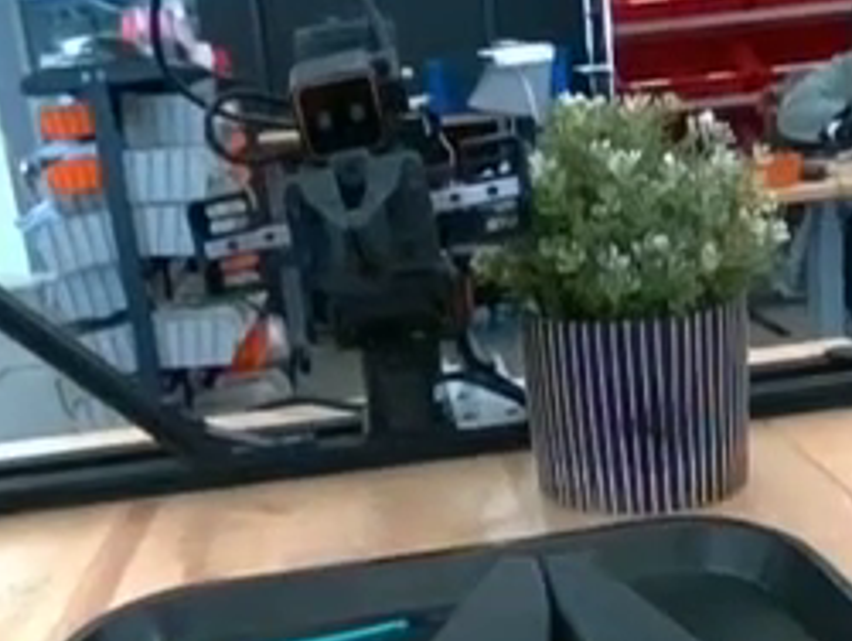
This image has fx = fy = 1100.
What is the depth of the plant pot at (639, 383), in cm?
61.8
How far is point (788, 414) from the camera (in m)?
0.74
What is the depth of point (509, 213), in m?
0.60
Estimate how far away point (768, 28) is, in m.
3.96
